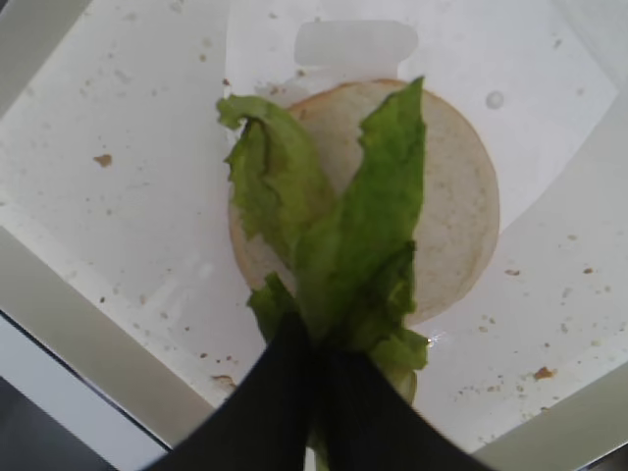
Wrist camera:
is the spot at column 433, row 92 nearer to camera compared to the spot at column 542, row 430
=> Yes
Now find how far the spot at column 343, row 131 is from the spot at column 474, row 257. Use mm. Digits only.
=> 64
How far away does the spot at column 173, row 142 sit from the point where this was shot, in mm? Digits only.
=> 177
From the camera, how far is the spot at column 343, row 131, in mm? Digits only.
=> 159
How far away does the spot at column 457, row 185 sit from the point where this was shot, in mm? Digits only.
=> 161
